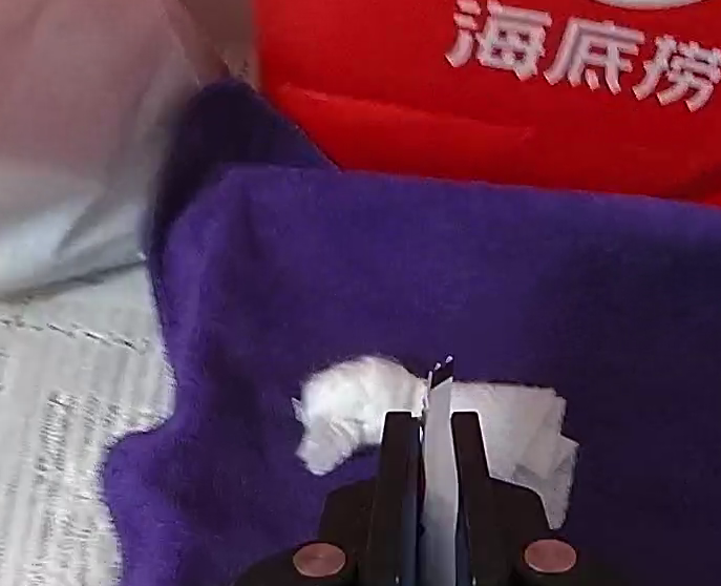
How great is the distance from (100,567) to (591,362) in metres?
0.187

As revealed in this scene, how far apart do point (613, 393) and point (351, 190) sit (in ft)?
0.396

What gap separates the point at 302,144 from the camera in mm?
238

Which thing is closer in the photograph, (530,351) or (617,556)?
(617,556)

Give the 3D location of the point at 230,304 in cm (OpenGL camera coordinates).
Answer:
(-4.1, -0.4, -20.2)

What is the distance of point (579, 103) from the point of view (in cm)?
21.1

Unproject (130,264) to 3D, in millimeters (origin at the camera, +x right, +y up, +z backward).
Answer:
(-91, 11, -243)

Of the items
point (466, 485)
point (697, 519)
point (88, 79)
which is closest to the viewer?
point (466, 485)

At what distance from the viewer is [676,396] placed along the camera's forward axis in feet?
0.739

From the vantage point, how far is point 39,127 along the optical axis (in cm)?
16.9

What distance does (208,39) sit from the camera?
9.09 inches

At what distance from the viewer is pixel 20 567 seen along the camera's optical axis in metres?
0.180

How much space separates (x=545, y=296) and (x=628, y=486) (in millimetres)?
76

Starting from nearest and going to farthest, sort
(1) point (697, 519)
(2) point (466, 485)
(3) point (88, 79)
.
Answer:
(2) point (466, 485) → (3) point (88, 79) → (1) point (697, 519)

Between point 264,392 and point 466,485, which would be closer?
point 466,485

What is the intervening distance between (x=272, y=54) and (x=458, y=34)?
0.065 metres

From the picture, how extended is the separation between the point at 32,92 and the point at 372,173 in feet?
0.394

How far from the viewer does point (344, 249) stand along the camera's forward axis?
0.728ft

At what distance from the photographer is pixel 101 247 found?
0.219 meters

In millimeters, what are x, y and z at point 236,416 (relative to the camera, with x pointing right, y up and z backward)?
(-37, -36, -187)

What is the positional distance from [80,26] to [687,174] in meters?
0.227

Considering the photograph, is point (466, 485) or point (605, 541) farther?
point (605, 541)

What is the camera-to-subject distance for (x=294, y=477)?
0.190m
